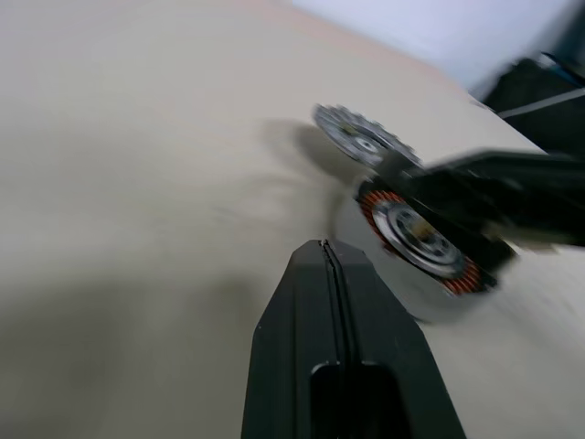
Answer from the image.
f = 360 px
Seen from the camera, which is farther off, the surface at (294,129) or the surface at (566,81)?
surface at (566,81)
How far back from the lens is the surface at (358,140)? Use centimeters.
24.2
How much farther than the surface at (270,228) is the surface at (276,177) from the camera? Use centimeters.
3.5
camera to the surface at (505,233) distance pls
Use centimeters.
12.2
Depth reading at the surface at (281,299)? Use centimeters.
7.1
